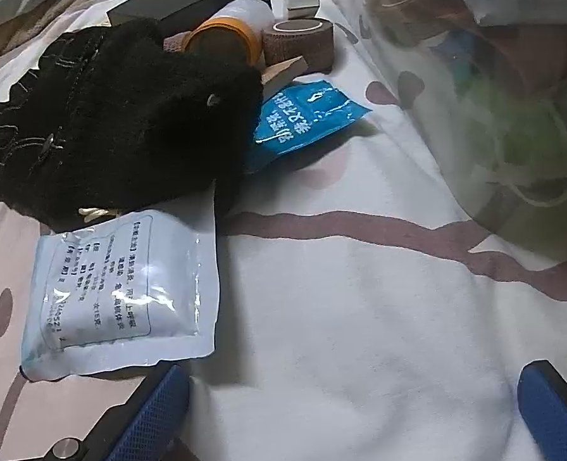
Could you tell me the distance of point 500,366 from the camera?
0.313 feet

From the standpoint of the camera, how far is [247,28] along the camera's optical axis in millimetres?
196

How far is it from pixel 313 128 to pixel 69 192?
0.380ft

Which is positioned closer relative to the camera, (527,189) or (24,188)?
(527,189)

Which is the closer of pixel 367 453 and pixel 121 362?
pixel 367 453

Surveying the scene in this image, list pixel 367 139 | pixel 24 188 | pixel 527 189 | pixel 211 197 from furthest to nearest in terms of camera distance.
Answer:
pixel 24 188
pixel 367 139
pixel 211 197
pixel 527 189

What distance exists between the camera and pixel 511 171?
0.12m

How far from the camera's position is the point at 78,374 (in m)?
0.12

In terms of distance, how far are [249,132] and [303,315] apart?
6.8cm

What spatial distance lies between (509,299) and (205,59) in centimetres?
14.1

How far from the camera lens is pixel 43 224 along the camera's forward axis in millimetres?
186

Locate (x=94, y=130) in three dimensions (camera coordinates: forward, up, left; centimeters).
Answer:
(16.1, 4.6, 8.8)

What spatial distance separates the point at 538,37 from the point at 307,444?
0.409 feet

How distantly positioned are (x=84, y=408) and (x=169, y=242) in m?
0.07

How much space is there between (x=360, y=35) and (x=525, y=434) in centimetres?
23.3

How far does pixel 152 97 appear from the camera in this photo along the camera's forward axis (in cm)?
14.6

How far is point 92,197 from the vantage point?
0.16m

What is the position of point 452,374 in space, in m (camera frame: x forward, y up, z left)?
(0.098, -0.041, -0.047)

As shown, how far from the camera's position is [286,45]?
0.20 meters

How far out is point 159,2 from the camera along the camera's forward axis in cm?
25.8

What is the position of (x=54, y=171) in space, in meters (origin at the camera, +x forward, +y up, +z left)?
(0.169, 0.030, 0.115)

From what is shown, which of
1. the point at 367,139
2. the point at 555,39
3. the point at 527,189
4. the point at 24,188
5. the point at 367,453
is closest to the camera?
the point at 555,39

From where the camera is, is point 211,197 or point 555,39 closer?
point 555,39
